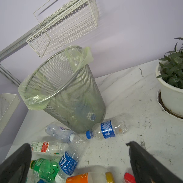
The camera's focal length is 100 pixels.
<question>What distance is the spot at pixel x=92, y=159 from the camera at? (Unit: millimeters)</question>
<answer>It's 403 millimeters away.</answer>
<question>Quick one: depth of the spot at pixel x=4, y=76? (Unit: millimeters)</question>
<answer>Estimated at 685 millimeters.</answer>
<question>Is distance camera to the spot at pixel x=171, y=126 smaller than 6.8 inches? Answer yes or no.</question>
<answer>No.</answer>
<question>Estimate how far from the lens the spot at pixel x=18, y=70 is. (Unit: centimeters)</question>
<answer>The depth is 68.7 centimeters.</answer>
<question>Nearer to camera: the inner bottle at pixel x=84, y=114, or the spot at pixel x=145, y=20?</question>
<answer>The inner bottle at pixel x=84, y=114 is closer.</answer>
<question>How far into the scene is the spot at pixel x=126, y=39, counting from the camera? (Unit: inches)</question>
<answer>Close to 20.9 inches.</answer>
